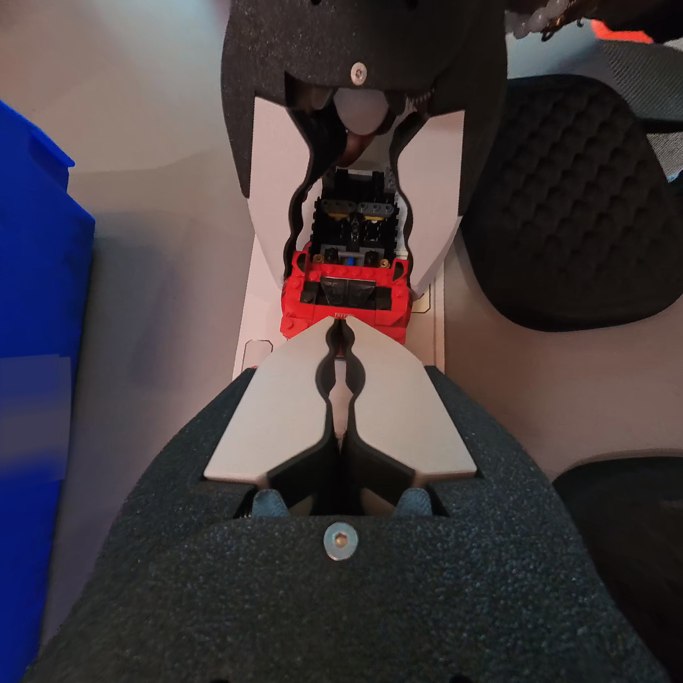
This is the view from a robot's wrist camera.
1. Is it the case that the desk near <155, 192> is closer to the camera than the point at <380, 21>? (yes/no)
No
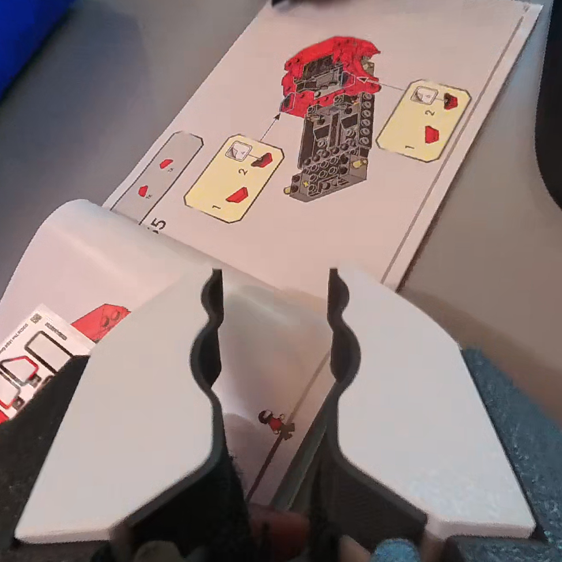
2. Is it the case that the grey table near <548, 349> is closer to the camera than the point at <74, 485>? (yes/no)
No
